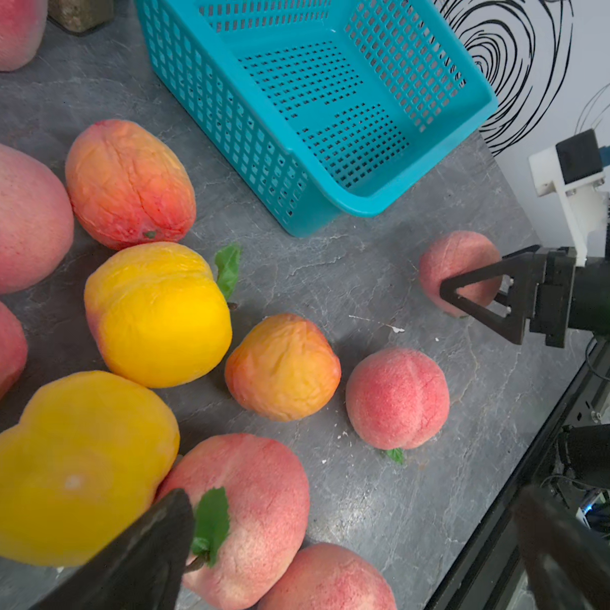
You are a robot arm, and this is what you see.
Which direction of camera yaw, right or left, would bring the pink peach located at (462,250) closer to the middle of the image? Right.
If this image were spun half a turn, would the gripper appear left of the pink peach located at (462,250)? No.
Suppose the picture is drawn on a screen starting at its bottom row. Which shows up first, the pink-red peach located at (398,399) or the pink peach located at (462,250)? The pink-red peach.
